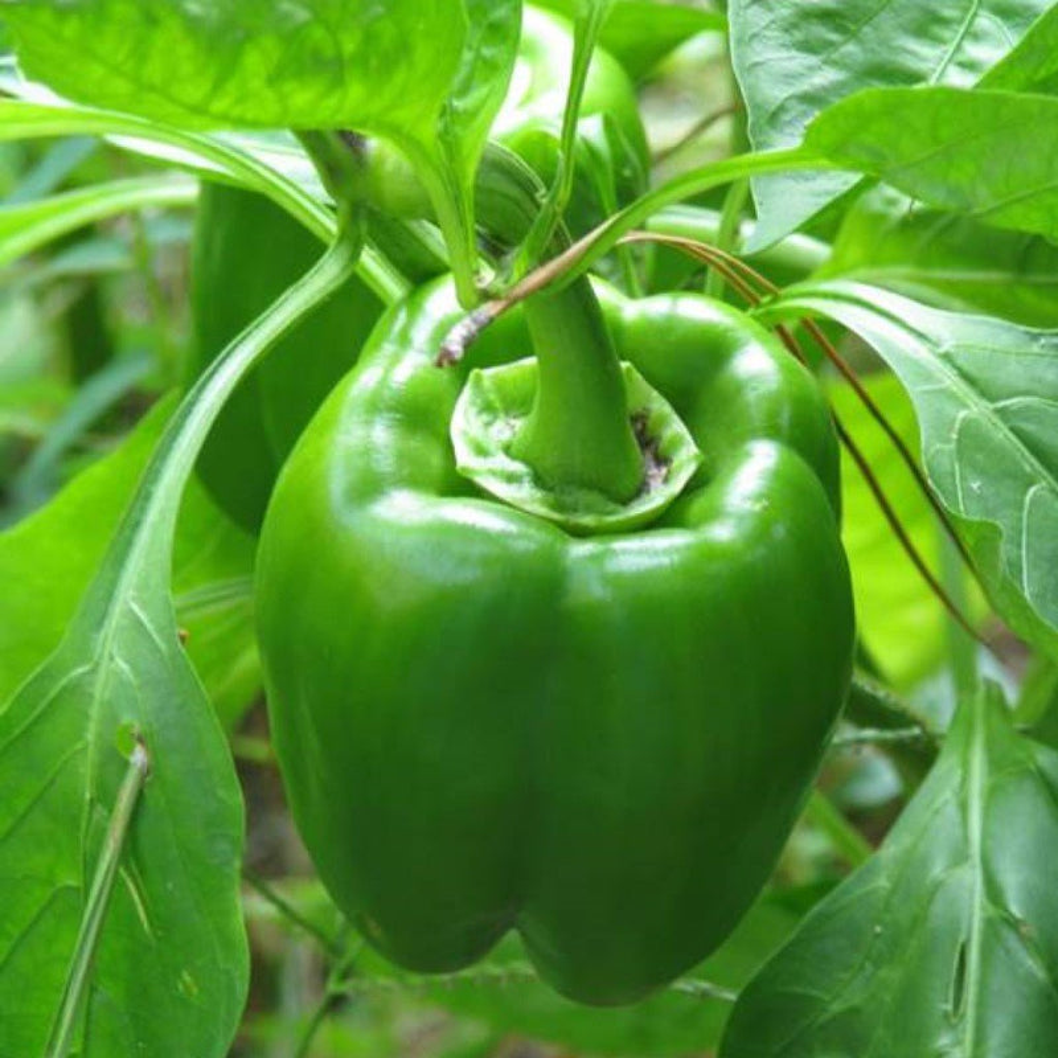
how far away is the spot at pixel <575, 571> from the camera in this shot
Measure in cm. about 45.2cm
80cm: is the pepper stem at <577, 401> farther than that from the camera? no
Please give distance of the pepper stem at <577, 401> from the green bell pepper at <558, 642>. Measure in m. about 0.037m
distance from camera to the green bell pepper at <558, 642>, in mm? about 453mm
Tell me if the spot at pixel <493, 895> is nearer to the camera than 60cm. yes
